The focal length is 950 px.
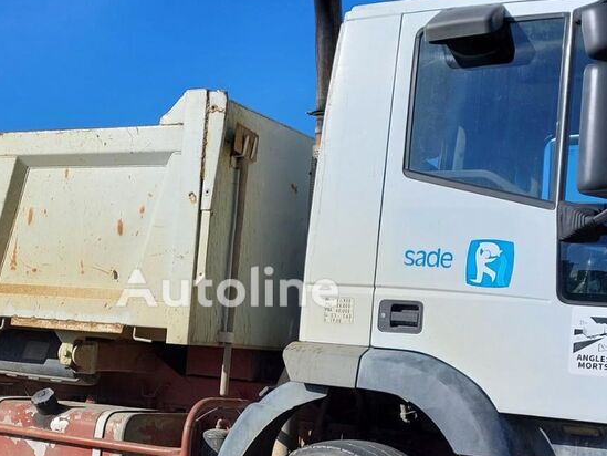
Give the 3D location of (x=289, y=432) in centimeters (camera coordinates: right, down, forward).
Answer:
(-7, 95, 438)

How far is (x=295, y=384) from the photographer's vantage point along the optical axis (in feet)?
13.6

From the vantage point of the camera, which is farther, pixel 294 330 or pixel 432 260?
pixel 294 330

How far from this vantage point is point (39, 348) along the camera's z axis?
502 cm

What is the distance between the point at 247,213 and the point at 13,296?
1377mm

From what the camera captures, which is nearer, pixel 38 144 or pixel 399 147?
pixel 399 147

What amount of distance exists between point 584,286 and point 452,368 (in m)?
0.60

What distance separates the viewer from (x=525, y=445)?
3761 millimetres

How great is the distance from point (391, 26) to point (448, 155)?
68cm

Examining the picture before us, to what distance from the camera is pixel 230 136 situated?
14.7ft

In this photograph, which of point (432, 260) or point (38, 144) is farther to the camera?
point (38, 144)

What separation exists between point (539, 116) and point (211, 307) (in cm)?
169

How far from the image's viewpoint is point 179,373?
512cm

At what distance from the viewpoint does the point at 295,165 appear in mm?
5056

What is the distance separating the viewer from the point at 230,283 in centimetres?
455

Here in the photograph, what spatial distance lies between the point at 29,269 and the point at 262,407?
1.63m

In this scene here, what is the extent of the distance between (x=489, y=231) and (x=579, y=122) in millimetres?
542

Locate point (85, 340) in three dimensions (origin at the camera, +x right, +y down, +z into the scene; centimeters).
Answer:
(-112, 58, 481)

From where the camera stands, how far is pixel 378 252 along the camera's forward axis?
4.12 meters

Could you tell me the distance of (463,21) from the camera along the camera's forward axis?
3993 mm

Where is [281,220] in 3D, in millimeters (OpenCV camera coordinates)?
(-117, -34, 4910)
